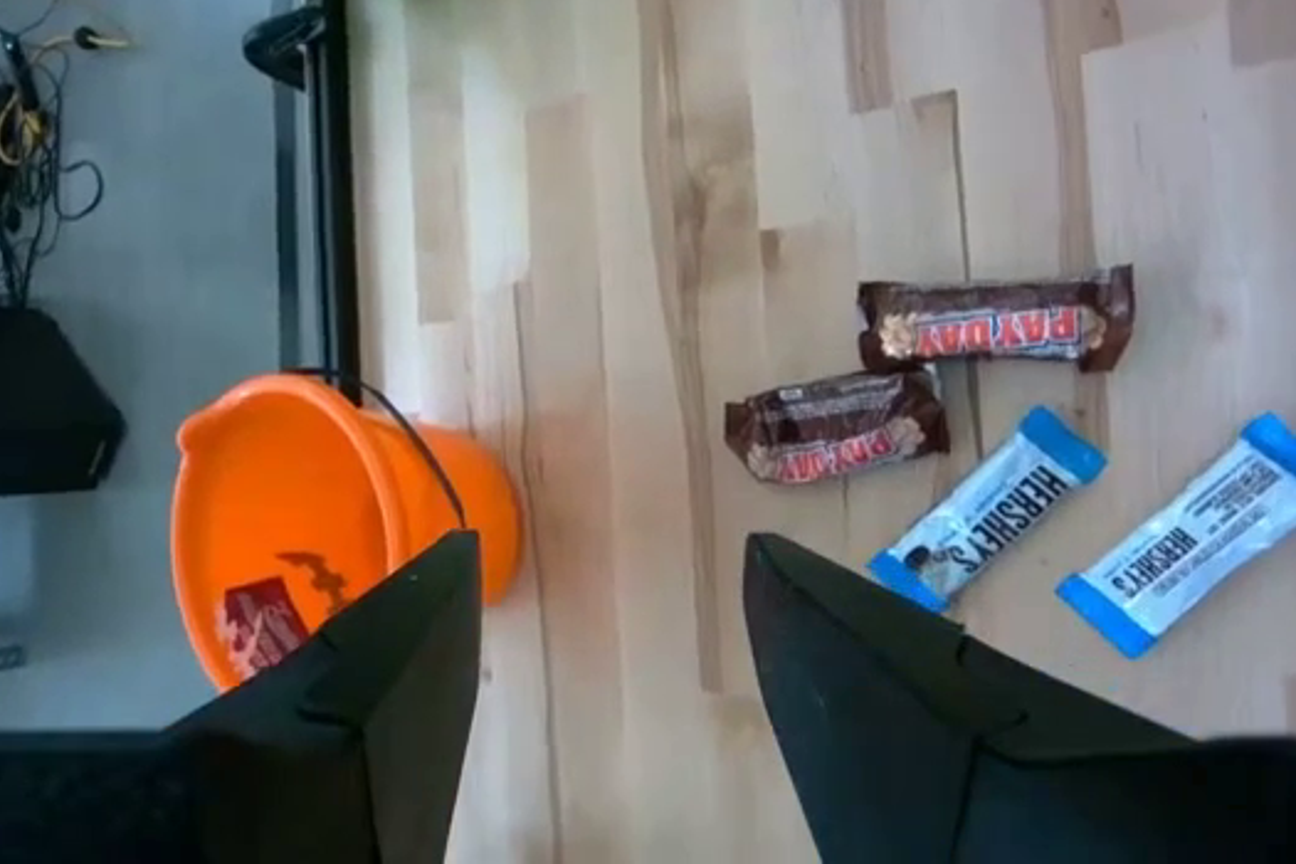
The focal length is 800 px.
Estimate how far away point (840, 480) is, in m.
0.360
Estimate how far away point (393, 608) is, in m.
0.080
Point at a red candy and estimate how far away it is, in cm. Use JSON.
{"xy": [260, 628], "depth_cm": 42.9}
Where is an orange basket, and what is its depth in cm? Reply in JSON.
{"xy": [339, 519], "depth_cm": 48.4}
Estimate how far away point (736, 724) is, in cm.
38.8
